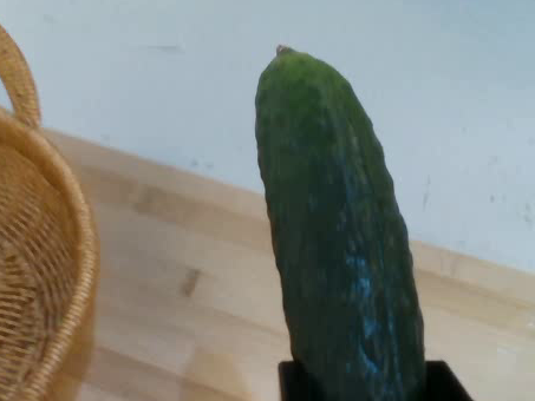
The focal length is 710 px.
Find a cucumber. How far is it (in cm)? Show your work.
Position in the image: (335, 219)
Endpoints: (283, 292), (411, 269)
Apparent size = √((411 − 283)² + (292 − 269)²) = 130 px
Physical size ≈ 3.1 cm
Distance from the camera = focal length × physical size ÷ apparent size = 710 × 3.1 ÷ 130 = 16.9 cm
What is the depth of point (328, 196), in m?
0.168
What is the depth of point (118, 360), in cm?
41.7
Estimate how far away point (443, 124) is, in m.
0.516
